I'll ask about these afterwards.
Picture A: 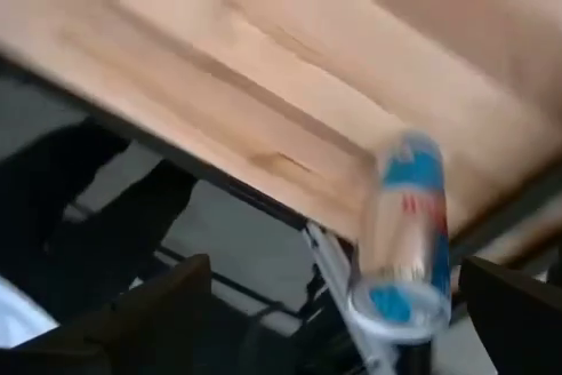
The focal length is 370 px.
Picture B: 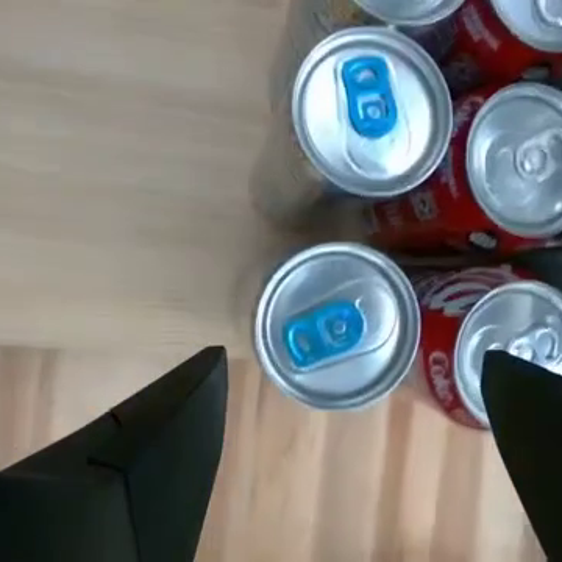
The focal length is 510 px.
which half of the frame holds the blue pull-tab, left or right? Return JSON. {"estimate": "right"}
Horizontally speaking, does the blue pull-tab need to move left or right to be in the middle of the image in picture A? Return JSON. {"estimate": "left"}
